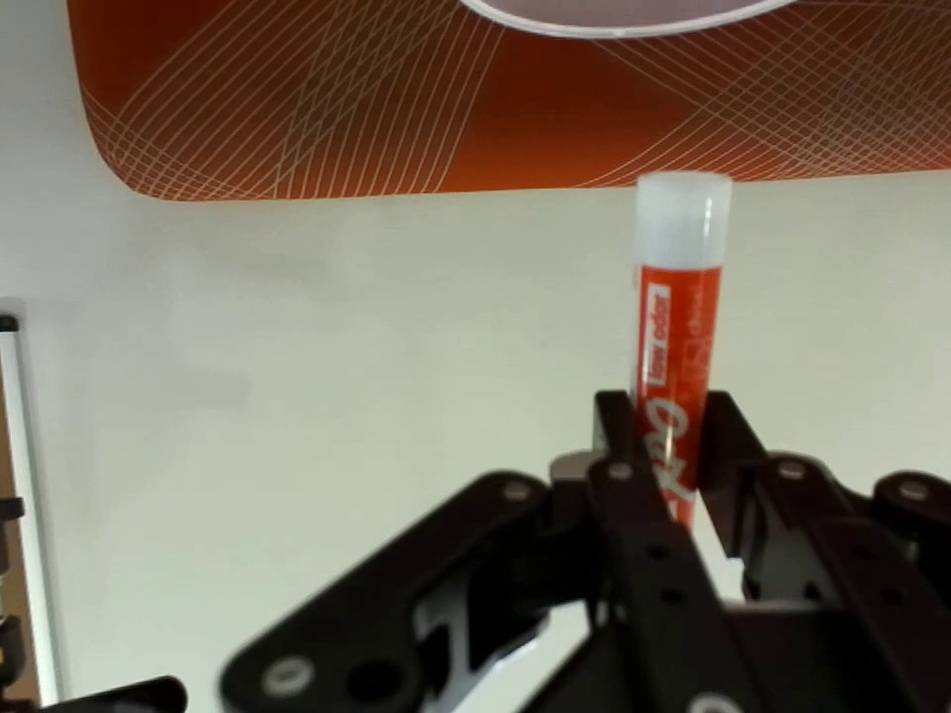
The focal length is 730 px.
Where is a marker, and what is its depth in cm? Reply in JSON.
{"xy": [678, 317], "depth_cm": 14.2}
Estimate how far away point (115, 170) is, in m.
0.84
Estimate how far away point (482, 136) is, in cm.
85.5
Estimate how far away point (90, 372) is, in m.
0.96
